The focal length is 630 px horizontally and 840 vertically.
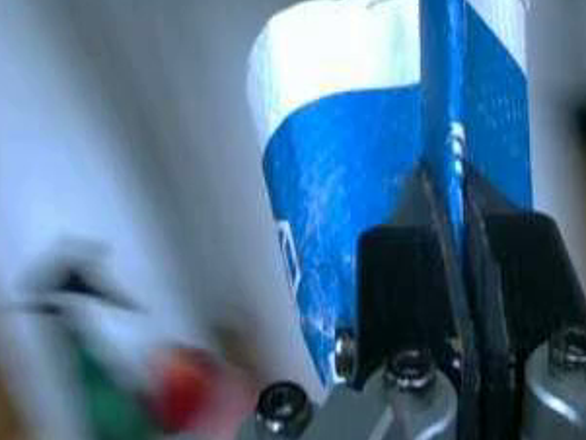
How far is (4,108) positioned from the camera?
732 millimetres

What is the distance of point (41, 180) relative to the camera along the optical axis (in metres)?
0.751

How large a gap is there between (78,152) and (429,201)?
668 millimetres

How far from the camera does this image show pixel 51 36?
2.288ft

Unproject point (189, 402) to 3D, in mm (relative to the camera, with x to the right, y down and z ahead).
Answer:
(-116, 157, 752)

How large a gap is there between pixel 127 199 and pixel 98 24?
0.148 m

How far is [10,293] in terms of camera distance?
808 mm

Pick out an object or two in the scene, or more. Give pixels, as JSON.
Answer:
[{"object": "flattened blue-and-white wrapper", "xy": [409, 115]}]

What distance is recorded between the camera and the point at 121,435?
27.89 inches

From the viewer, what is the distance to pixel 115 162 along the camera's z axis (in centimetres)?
73.3

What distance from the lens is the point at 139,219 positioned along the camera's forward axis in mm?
754

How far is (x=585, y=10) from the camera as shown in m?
0.840

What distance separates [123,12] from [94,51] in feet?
0.202

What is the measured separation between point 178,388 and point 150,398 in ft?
0.110

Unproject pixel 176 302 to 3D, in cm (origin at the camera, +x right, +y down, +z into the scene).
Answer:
(-13.9, 7.4, 79.1)
